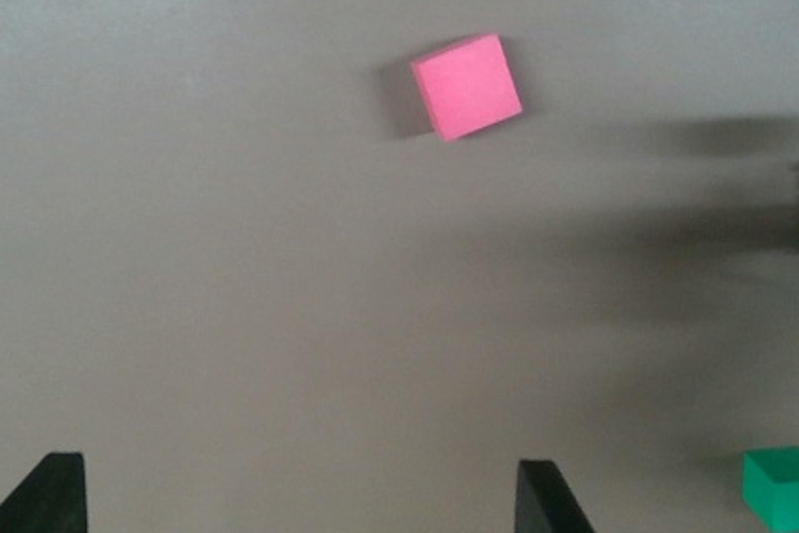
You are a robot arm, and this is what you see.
**In a Ken Burns effect going from the green cube @ (788,488) to the pink cube @ (465,82), does the view drift left or right? Answer in JSON.**
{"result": "left"}

**After a horizontal mirror of the image, is the green cube @ (788,488) found to the left or right of the pink cube @ (465,82)? Answer in JSON.**
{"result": "left"}

**When handing tools across in bottom-to-top image order, which of the pink cube @ (465,82) or the green cube @ (788,488) passes over first? Answer in JSON.**
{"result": "the green cube"}

**If the photo were a map with north at the top, would the pink cube @ (465,82) be south of the green cube @ (788,488)? Answer in JSON.**
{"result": "no"}

